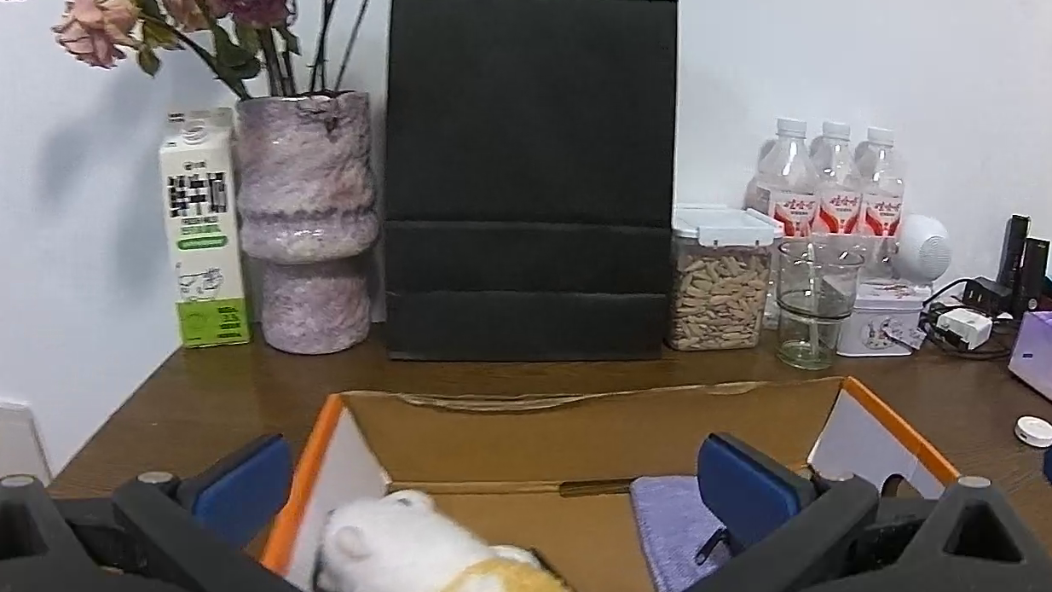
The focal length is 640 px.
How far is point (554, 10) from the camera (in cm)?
51.3
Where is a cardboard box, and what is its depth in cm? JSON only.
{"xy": [541, 474], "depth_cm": 38.7}
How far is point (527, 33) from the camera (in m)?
0.519
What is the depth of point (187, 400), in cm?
49.2
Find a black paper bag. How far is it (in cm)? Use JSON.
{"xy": [532, 116], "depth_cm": 53.6}
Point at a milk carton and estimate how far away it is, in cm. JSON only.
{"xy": [195, 150], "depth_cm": 54.9}
